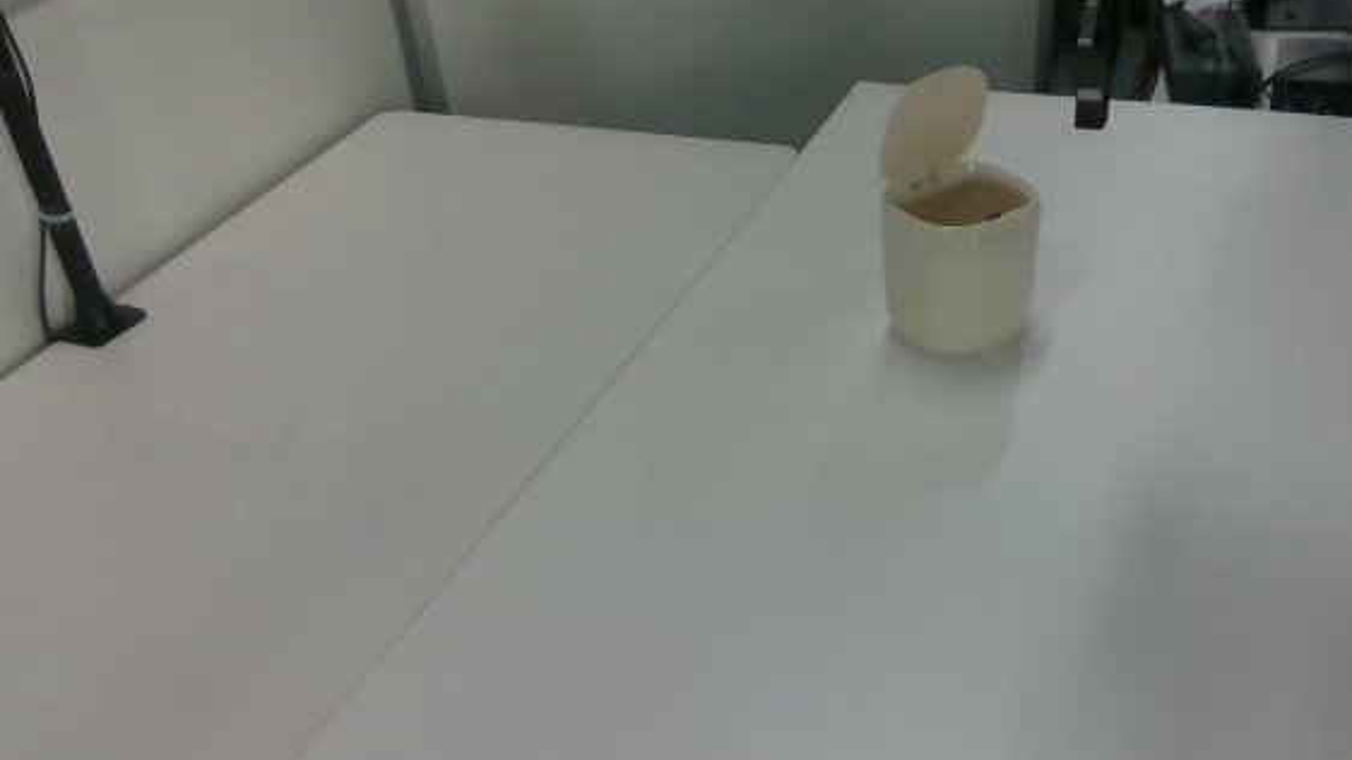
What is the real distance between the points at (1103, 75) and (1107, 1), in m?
0.052
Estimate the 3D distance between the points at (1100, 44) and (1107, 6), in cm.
2.8
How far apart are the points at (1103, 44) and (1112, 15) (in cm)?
4.1
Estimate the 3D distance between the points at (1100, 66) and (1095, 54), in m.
0.017
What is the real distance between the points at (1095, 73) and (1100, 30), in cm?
3.2
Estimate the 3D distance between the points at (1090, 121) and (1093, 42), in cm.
9.5
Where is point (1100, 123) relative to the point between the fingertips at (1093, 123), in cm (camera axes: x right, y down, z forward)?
0.3, 0.2, -0.9
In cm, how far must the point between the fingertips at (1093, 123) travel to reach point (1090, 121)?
1.6
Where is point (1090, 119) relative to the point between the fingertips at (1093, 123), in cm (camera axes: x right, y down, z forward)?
-0.5, 0.1, -1.7
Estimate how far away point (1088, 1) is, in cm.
97.5
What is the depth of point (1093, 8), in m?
0.975
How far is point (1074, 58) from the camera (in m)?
0.987
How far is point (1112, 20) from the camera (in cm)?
100.2
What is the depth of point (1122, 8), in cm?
99.0
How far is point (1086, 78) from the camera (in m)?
1.018
